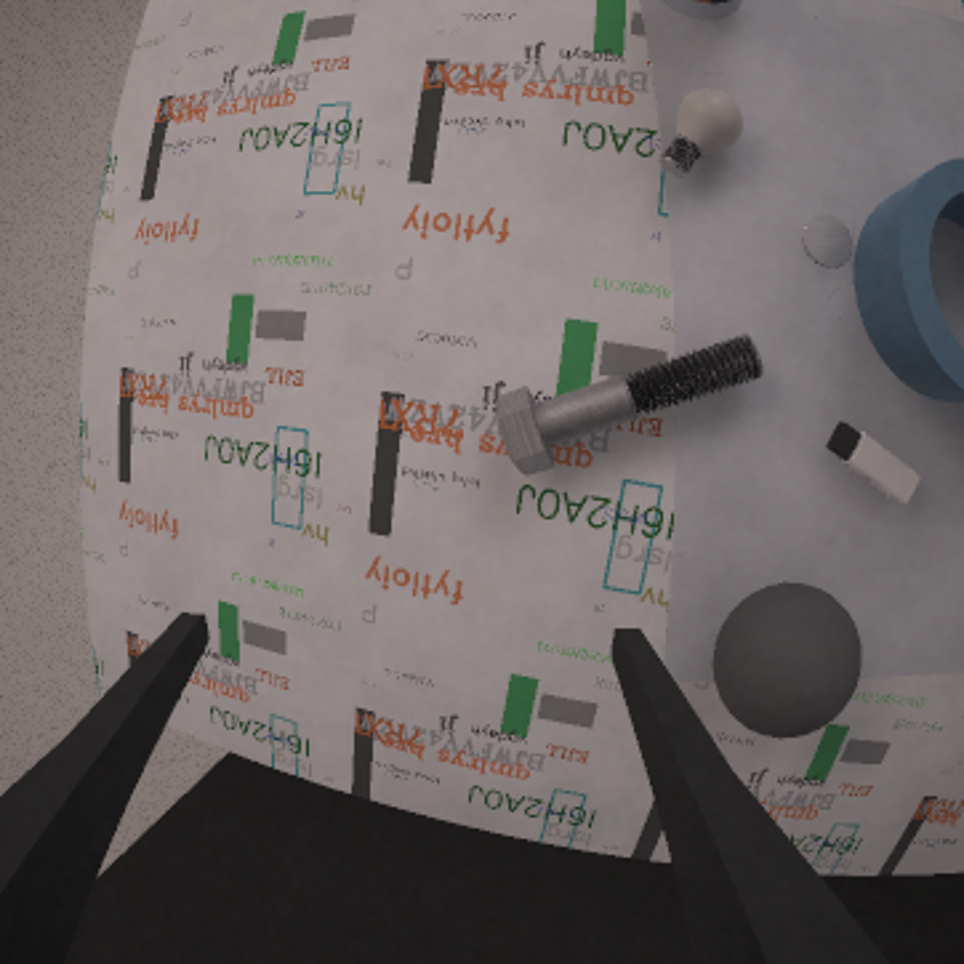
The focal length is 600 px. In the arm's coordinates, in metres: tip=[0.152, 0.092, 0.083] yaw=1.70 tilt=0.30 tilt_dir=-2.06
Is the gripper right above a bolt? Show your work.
Bolt: pixel (616, 400)
Spot straight below the gripper: (503, 513)
Error right in the image ≈ 0.047 m
Error up in the image ≈ 0.054 m
Image right, in the arm's axes = (cos(yaw), sin(yaw)) = (cos(1.70), sin(1.70)) = (-0.129, 0.992)
Image up, in the arm's axes = (-sin(yaw), cos(yaw)) = (-0.992, -0.129)
Move = error right × image right + error up × image up = 0.047 × (-0.129, 0.992) + 0.054 × (-0.992, -0.129) = (-0.060, 0.040) m
New position = tip + move = (0.152, 0.092) + (-0.060, 0.040) = (0.092, 0.132) m
Length of the move = √((-0.060)² + 0.040²) = 0.072 m
Lined up (within 0.02 m)? 0.072 ≥ 0.02, so no
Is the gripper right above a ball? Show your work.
Ball: pixel (786, 661)
Spot straight below the gripper: (503, 513)
Error right in the image ≈ 0.120 m
Error up in the image ≈ -0.035 m
Image right, in the arm's axes = (cos(yaw), sin(yaw)) = (cos(1.70), sin(1.70)) = (-0.129, 0.992)
Image up, in the arm's axes = (-sin(yaw), cos(yaw)) = (-0.992, -0.129)
Move = error right × image right + error up × image up = 0.120 × (-0.129, 0.992) + (-0.035) × (-0.992, -0.129) = (0.019, 0.124) m
New position = tip + move = (0.152, 0.092) + (0.019, 0.124) = (0.171, 0.216) m
Length of the move = √(0.019² + 0.124²) = 0.125 m
Lined up (within 0.02 m)? 0.125 ≥ 0.02, so no
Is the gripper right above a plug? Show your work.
Plug: pixel (874, 462)
Spot straight below the gripper: (503, 513)
Error right in the image ≈ 0.167 m
Error up in the image ≈ 0.038 m
Image right, in the arm's axes = (cos(yaw), sin(yaw)) = (cos(1.70), sin(1.70)) = (-0.129, 0.992)
Image up, in the arm's axes = (-sin(yaw), cos(yaw)) = (-0.992, -0.129)
Move = error right × image right + error up × image up = 0.167 × (-0.129, 0.992) + 0.038 × (-0.992, -0.129) = (-0.059, 0.161) m
New position = tip + move = (0.152, 0.092) + (-0.059, 0.161) = (0.093, 0.253) m
Length of the move = √((-0.059)² + 0.161²) = 0.171 m
Lined up (within 0.02 m)? 0.171 ≥ 0.02, so no
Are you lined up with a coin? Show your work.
Coin: pixel (826, 241)
Spot straight below the gripper: (503, 513)
Error right in the image ≈ 0.144 m
Error up in the image ≈ 0.135 m
Image right, in the arm's axes = (cos(yaw), sin(yaw)) = (cos(1.70), sin(1.70)) = (-0.129, 0.992)
Image up, in the arm's axes = (-sin(yaw), cos(yaw)) = (-0.992, -0.129)
Move = error right × image right + error up × image up = 0.144 × (-0.129, 0.992) + 0.135 × (-0.992, -0.129) = (-0.152, 0.125) m
New position = tip + move = (0.152, 0.092) + (-0.152, 0.125) = (0.000, 0.217) m
Length of the move = √((-0.152)² + 0.125²) = 0.197 m
Lined up (within 0.02 m)? 0.197 ≥ 0.02, so no
